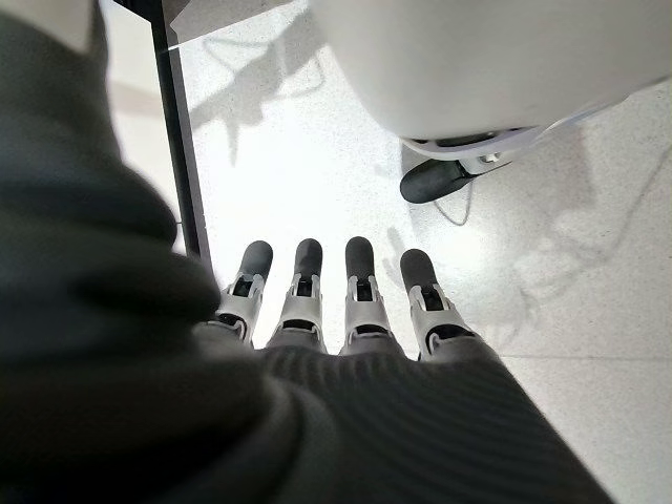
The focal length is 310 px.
range pixel 200,140 to the pale floor at 315,158 (cm): 26.1
proximity winner pixel 557,352 vs pixel 285,124: pixel 557,352
the pale floor at 315,158 depth (cm): 60.2
pixel 200,140 vs pixel 644,328 farther: pixel 200,140
pixel 548,195 depth (from camera) (cm): 47.8
pixel 302,101 depth (from camera) (cm): 59.5
Euclidean distance pixel 285,124 to pixel 644,328 (cm): 67.2
